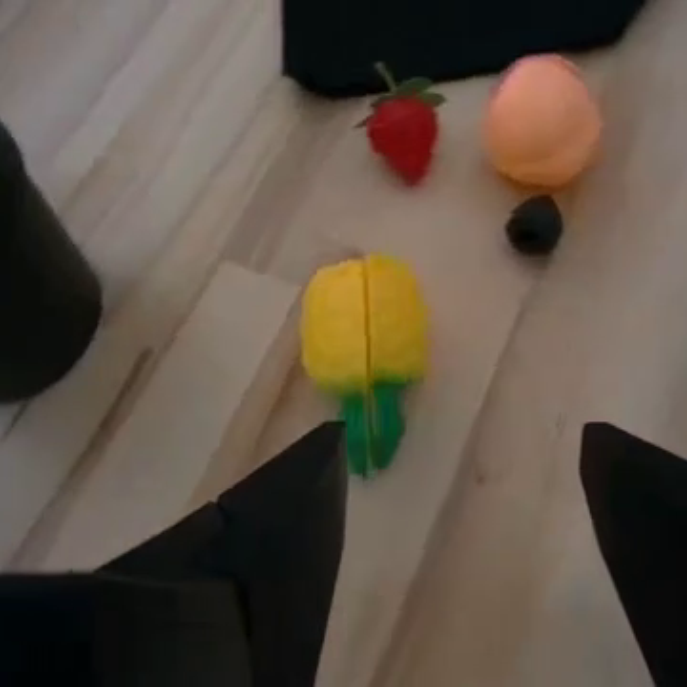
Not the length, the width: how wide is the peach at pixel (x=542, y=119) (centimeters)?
Close to 4.7 centimeters.
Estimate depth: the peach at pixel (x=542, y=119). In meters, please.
It's about 0.243 meters away.
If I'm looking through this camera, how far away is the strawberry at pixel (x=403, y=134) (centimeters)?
About 27.1 centimeters from the camera.
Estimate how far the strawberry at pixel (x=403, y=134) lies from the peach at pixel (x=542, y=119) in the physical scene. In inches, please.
roughly 2.4 inches
